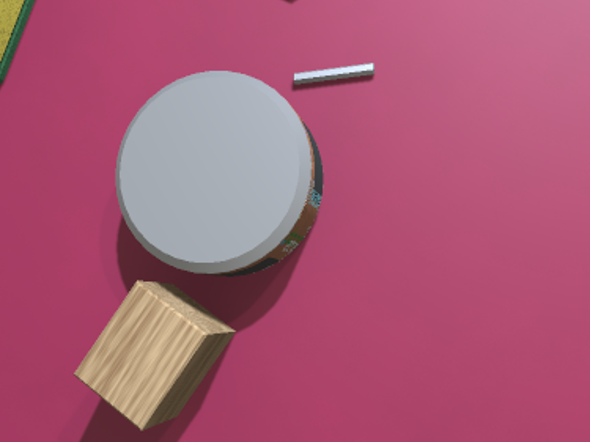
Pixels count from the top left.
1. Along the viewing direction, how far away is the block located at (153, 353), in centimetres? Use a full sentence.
The camera is separated from the block located at (153, 353) by 27.5 cm.
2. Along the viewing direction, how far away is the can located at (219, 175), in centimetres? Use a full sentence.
The can located at (219, 175) sits 28.1 cm from the camera.
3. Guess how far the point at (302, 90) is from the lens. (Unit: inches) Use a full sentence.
Looking through the camera, the point at (302, 90) is about 12.4 in away.
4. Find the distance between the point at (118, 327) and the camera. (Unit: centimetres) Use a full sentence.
The point at (118, 327) appears at a camera distance of 27.9 cm.
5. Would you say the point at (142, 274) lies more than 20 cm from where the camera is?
Yes.
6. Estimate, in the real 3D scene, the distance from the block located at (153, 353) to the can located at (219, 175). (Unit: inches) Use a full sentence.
A string stretched from the block located at (153, 353) to the can located at (219, 175) would measure 3.0 in.
